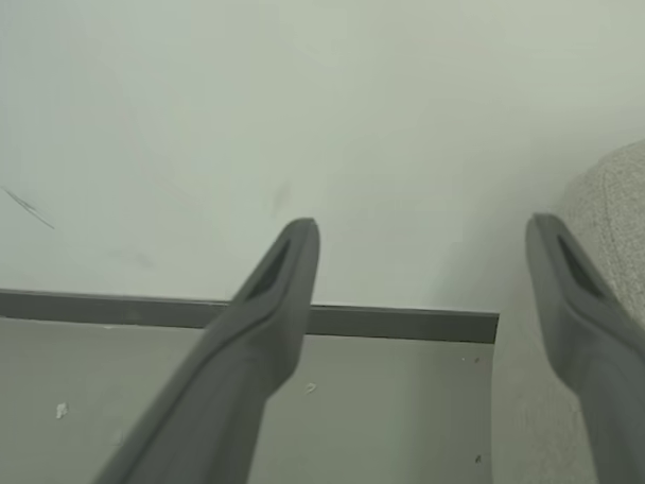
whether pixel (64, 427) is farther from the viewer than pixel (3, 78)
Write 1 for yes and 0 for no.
1

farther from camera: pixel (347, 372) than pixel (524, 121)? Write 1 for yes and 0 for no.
1

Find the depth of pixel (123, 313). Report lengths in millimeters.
606mm

